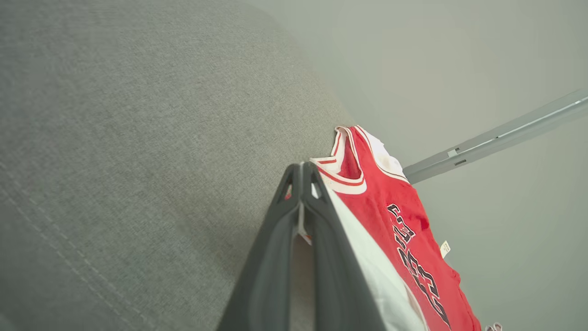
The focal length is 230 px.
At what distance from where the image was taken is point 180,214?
158mm

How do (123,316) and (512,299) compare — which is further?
(512,299)

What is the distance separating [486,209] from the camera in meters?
0.763

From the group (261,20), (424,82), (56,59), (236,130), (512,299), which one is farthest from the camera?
(512,299)

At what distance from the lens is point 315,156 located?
288 mm

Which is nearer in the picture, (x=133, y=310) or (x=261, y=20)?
(x=133, y=310)

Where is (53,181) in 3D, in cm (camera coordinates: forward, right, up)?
(12.5, -14.1, -1.4)

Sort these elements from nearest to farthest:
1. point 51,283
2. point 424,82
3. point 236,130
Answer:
point 51,283
point 236,130
point 424,82

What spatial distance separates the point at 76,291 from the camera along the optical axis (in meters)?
0.123

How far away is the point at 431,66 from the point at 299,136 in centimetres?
59.2

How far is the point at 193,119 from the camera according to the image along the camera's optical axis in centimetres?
19.0

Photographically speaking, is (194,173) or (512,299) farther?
(512,299)

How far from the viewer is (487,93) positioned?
0.624m

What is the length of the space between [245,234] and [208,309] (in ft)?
0.181

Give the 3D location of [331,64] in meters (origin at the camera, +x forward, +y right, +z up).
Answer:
(0.744, 0.129, 0.314)

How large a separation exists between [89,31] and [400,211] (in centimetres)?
40.5

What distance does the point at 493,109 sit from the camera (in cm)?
63.4

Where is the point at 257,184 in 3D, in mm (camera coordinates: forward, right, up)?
(207, -33, -24)

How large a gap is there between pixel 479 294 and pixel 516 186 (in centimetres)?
55.2

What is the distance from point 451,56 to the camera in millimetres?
619

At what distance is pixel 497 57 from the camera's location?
1.907 ft

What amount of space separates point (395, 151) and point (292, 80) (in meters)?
0.584

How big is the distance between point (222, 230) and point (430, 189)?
84.5cm
